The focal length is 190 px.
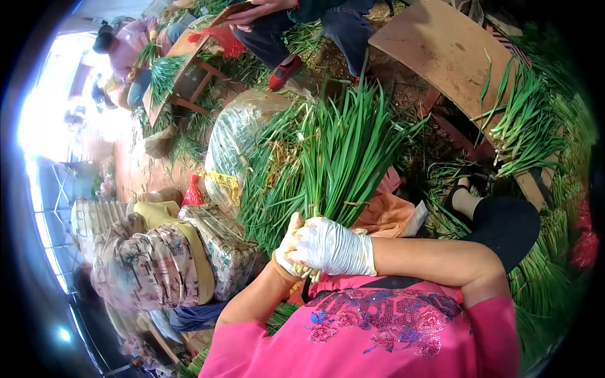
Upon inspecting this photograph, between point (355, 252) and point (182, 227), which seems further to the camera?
point (182, 227)

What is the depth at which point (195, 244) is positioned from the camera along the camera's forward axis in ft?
2.359

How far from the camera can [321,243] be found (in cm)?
27.5

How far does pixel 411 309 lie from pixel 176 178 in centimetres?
160.9

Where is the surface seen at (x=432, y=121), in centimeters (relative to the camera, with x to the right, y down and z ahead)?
(54.2, -30.2, 69.2)

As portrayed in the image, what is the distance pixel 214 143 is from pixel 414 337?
3.058 ft

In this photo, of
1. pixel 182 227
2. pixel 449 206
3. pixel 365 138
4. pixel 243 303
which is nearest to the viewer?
pixel 243 303

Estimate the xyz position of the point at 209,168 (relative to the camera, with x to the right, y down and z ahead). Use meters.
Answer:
(-0.475, -0.103, 0.833)

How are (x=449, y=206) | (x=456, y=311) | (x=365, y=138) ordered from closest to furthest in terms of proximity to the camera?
(x=456, y=311) < (x=365, y=138) < (x=449, y=206)

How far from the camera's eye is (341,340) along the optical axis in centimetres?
16.1

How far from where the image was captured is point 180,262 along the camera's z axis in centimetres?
60.2

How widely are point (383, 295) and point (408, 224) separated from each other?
0.780 ft

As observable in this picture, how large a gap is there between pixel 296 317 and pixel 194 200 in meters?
1.158

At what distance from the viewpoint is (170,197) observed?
111.6 centimetres

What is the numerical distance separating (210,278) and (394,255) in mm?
804

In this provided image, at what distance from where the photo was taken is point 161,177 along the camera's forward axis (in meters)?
1.352

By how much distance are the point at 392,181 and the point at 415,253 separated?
0.264 m

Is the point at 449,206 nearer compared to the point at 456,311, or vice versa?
the point at 456,311

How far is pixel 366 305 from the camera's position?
0.203 metres

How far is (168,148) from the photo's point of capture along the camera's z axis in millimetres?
1298

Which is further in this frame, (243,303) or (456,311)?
(243,303)

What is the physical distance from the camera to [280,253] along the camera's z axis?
32.6 centimetres

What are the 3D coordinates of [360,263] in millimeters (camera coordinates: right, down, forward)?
(79, 114, 275)
